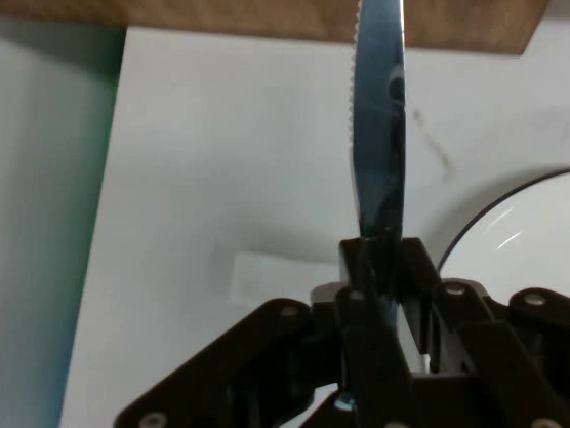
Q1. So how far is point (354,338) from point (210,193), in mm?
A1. It's about 288 mm.

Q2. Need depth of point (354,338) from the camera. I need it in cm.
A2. I'd estimate 12.2 cm.

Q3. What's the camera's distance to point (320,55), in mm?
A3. Close to 387 mm.

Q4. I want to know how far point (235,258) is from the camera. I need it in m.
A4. Maybe 0.395 m.

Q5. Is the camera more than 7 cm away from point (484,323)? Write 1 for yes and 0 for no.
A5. 1

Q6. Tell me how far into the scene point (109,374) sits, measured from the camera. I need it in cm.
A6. Somewhere near 41.1 cm.

